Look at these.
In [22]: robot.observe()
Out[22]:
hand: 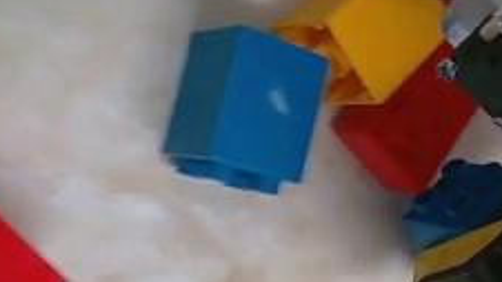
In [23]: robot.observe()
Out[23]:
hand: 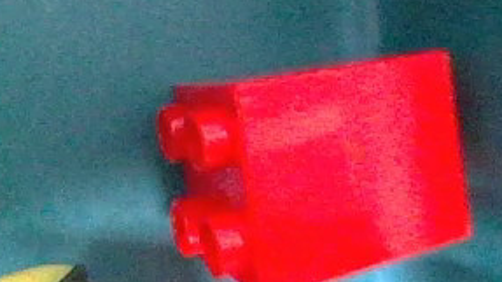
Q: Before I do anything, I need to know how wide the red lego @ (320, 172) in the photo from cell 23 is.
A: I'd put it at 3.2 cm.
